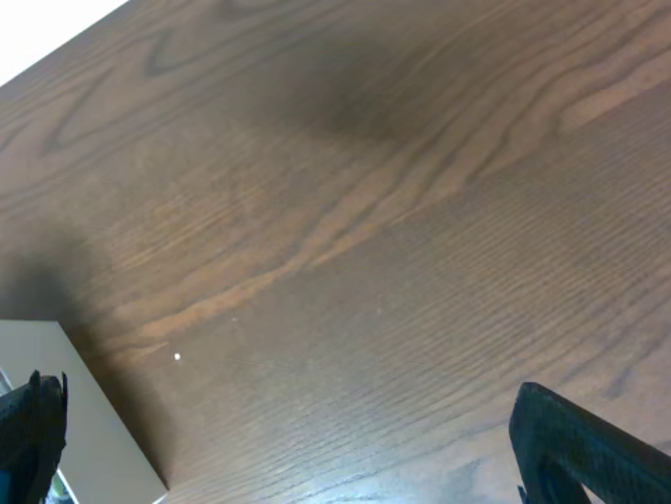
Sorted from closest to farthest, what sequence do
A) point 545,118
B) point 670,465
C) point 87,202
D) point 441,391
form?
point 670,465, point 441,391, point 545,118, point 87,202

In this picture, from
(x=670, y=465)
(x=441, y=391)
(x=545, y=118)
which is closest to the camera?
(x=670, y=465)

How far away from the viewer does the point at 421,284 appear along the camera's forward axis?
0.363 metres

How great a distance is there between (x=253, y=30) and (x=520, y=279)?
1.071ft

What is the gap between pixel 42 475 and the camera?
0.083m

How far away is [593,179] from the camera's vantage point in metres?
0.358

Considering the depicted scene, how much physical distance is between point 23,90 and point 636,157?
1.913ft

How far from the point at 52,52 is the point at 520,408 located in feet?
1.853

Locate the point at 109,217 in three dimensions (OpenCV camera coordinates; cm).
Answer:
(-21.8, -3.3, 41.7)

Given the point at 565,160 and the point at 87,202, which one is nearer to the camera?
the point at 565,160

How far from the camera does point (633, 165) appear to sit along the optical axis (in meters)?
0.356

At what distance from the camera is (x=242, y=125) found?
41.2 centimetres

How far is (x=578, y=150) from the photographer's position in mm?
363

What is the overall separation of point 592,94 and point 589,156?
50mm

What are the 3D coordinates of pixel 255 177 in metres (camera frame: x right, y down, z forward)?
(-0.073, -0.067, 0.401)

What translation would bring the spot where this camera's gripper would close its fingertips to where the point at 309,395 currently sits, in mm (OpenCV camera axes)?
(-11, 80, 267)

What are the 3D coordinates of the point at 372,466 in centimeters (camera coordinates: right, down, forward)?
(2.7, 16.1, 34.5)

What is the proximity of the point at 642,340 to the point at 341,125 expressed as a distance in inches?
10.81

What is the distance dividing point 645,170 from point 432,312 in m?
0.184

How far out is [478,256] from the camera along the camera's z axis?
0.361 metres

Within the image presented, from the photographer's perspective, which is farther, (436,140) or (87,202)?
(87,202)

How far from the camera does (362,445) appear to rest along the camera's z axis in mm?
349

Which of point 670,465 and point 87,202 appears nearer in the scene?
point 670,465

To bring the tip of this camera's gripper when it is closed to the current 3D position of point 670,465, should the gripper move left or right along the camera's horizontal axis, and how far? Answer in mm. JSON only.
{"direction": "right", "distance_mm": 56}

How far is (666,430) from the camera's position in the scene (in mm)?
324

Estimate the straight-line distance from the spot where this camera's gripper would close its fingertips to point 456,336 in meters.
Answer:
0.279

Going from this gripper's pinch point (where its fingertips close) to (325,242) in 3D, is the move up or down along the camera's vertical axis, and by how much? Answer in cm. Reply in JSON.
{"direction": "up", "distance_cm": 4.2}
